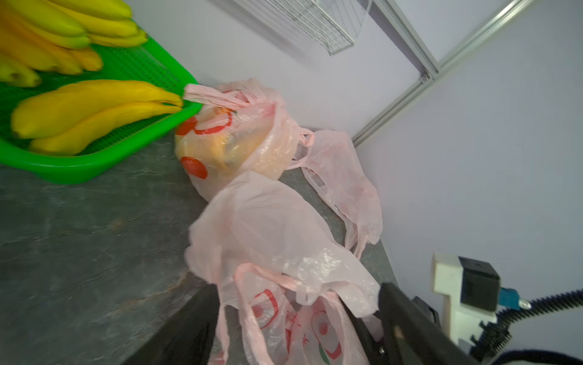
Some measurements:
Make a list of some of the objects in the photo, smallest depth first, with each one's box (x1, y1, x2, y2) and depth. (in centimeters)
- yellow banana: [29, 102, 182, 156]; 24.9 cm
- yellow banana: [23, 22, 90, 49]; 29.6 cm
- yellow banana: [51, 3, 138, 37]; 30.6 cm
- yellow banana: [70, 47, 104, 71]; 31.8 cm
- yellow banana: [89, 30, 148, 47]; 33.6 cm
- green plastic basket: [0, 38, 202, 184]; 36.7 cm

